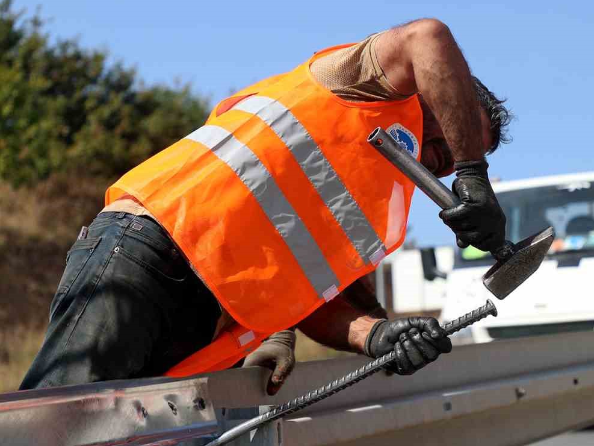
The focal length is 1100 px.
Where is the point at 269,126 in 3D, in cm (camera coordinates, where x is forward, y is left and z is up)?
(284, 7, 25)

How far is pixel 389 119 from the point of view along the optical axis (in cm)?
298

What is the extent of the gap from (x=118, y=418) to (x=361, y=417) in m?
1.03

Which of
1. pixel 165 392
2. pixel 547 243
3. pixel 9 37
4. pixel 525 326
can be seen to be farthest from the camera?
pixel 9 37

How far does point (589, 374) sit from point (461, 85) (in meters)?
2.17

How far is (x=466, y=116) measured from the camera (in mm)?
2814

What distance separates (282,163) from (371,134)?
0.26 metres

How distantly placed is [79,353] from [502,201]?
7.74 metres

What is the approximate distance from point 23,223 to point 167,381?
1929 cm

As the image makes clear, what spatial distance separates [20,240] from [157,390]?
18.8m

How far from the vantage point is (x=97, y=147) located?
25.3m

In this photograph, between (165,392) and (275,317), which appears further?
(275,317)

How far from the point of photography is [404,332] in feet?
8.54

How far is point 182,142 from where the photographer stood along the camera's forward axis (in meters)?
2.90

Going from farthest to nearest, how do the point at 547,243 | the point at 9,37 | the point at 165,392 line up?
the point at 9,37, the point at 547,243, the point at 165,392

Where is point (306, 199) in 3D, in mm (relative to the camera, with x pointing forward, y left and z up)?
(2839, -25, 61)

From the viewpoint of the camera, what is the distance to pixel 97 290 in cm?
275

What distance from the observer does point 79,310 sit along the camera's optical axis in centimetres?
273

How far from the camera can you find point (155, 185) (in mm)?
2800

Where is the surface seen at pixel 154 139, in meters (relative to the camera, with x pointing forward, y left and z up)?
(27.56, 3.57, 2.10)

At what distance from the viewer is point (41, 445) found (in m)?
1.77

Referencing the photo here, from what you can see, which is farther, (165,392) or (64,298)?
(64,298)
